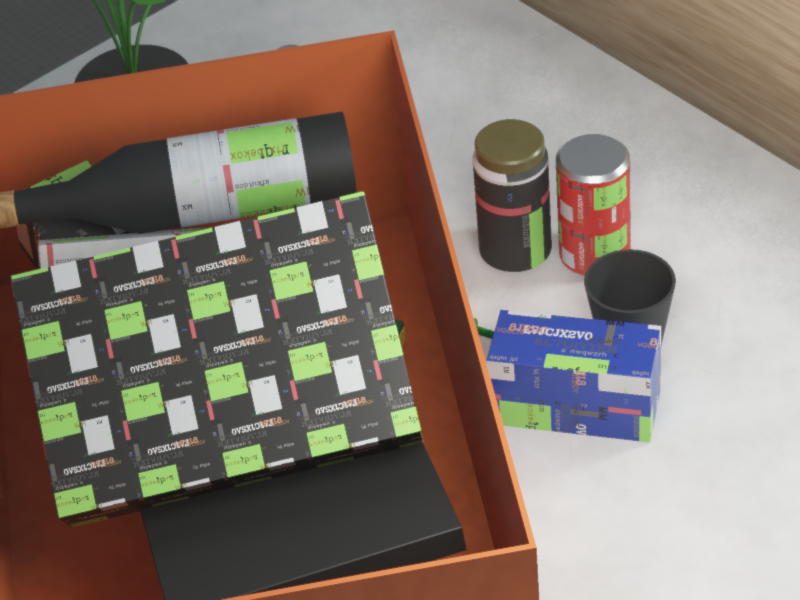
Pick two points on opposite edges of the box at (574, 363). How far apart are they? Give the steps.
True span ≈ 9.8 cm
Edge pixels: (567, 432), (579, 318)
Span in the image = sqrt((579 - 567)^2 + (432 - 318)^2) = 115 px
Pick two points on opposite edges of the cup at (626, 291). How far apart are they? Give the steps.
True span ≈ 8.0 cm
Edge pixels: (584, 282), (671, 302)
Span in the image = sqrt((671 - 584)^2 + (302 - 282)^2) = 89 px
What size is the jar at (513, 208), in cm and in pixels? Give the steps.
True span ≈ 14.4 cm
Edge pixels: (507, 119), (518, 271)
Span in the image = sqrt((518 - 507)^2 + (271 - 119)^2) = 152 px
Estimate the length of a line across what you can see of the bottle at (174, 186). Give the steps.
True span ≈ 7.4 cm
Edge pixels: (167, 138), (181, 226)
Span in the image = sqrt((181 - 167)^2 + (226 - 138)^2) = 89 px
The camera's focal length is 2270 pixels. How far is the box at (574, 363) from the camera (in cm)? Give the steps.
Distance from the camera = focal length * true span / span in the image = 2270 * 9.8 / 115 = 193.4 cm
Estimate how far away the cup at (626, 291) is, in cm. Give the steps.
Distance from the camera = focal length * true span / span in the image = 2270 * 8.0 / 89 = 204.0 cm
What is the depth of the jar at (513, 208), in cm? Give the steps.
Distance from the camera = focal length * true span / span in the image = 2270 * 14.4 / 152 = 215.1 cm
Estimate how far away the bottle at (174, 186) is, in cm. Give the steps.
Distance from the camera = focal length * true span / span in the image = 2270 * 7.4 / 89 = 188.7 cm
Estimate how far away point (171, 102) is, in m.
2.004
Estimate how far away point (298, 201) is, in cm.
190.8
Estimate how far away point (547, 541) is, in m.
1.853
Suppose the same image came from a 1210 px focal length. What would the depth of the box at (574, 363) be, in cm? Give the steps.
Distance from the camera = focal length * true span / span in the image = 1210 * 9.8 / 115 = 103.1 cm
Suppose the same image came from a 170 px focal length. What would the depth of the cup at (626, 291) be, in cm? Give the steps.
Distance from the camera = focal length * true span / span in the image = 170 * 8.0 / 89 = 15.3 cm
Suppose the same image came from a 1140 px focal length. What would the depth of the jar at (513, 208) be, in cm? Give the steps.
Distance from the camera = focal length * true span / span in the image = 1140 * 14.4 / 152 = 108.0 cm
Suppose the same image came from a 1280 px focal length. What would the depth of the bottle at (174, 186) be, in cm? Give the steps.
Distance from the camera = focal length * true span / span in the image = 1280 * 7.4 / 89 = 106.4 cm
